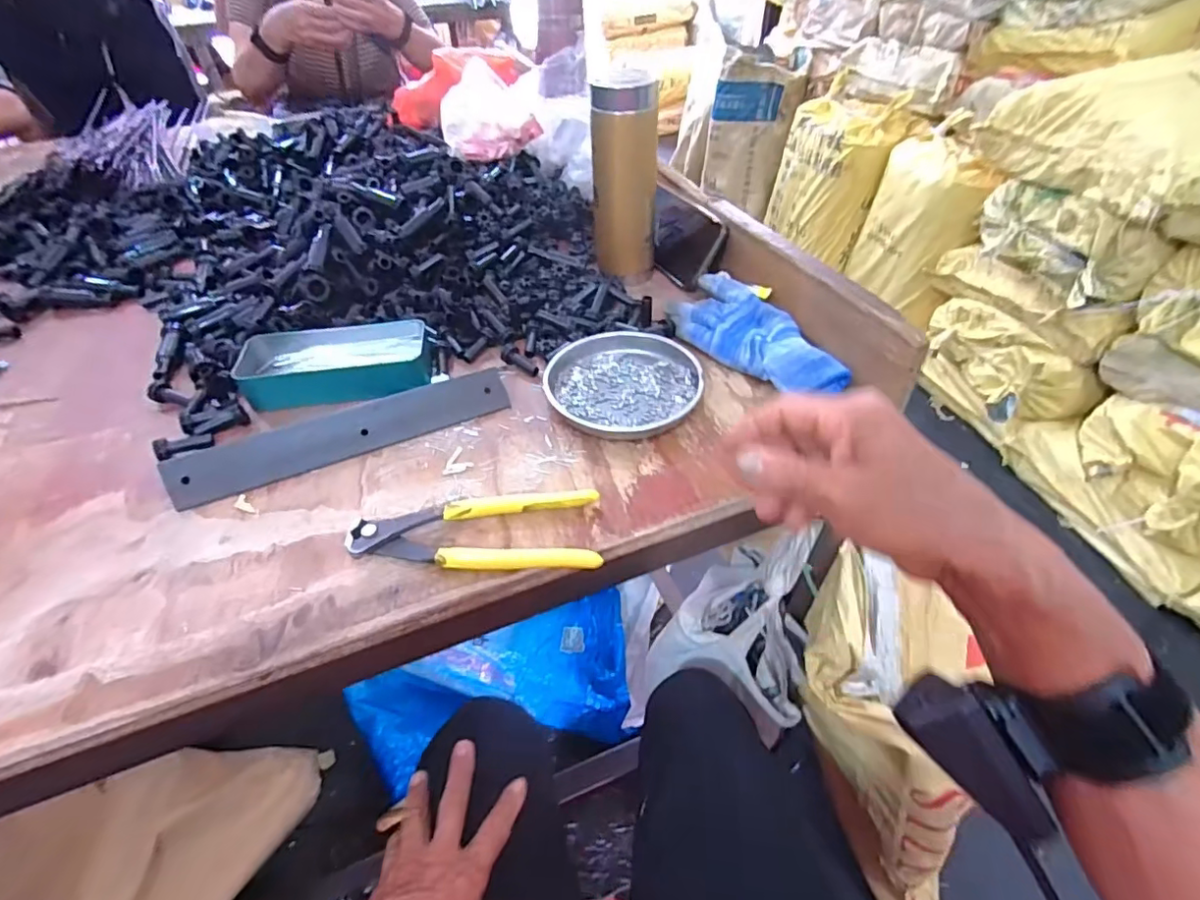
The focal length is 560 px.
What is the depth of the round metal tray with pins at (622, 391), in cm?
47.6
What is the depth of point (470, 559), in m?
0.37
